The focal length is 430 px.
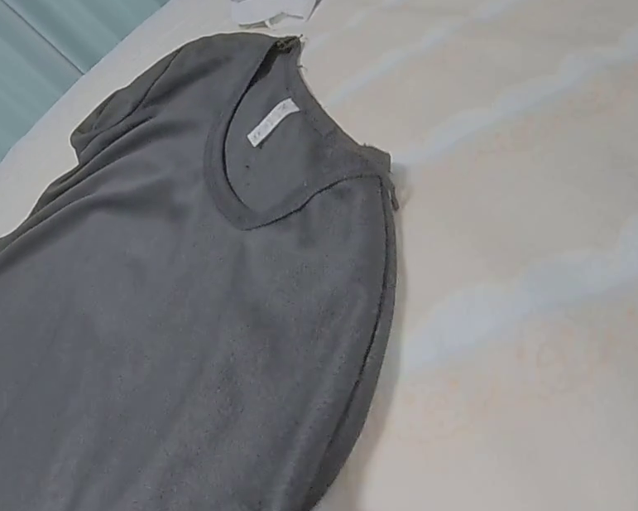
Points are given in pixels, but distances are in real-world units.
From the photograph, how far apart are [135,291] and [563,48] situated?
8.50 inches

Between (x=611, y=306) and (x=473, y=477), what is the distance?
5.1cm

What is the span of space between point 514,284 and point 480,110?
79mm

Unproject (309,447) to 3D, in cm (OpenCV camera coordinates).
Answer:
(-0.1, 4.5, 9.6)

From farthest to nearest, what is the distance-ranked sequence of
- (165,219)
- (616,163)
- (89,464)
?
(165,219), (89,464), (616,163)

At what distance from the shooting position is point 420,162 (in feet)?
0.511

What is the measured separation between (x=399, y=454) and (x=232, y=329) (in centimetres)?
7.2

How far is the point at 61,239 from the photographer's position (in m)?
0.303

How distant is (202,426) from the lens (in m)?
0.123

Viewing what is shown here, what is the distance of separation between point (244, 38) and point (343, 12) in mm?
78

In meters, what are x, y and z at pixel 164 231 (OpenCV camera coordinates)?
(-0.080, -0.013, 0.214)

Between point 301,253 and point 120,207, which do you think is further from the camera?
point 120,207

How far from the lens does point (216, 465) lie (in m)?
0.111

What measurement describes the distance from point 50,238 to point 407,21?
313mm

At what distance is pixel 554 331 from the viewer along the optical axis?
0.311ft

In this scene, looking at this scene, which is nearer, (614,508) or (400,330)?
(614,508)

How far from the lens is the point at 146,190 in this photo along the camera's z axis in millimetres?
254

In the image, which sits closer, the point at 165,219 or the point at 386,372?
the point at 386,372

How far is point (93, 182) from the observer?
0.316 metres

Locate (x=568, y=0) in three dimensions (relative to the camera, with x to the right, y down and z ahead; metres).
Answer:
(0.116, -0.117, 0.171)

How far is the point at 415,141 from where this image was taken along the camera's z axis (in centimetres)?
16.5

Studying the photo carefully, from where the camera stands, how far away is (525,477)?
79 millimetres

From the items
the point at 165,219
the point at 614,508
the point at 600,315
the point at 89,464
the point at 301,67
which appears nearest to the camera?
the point at 614,508
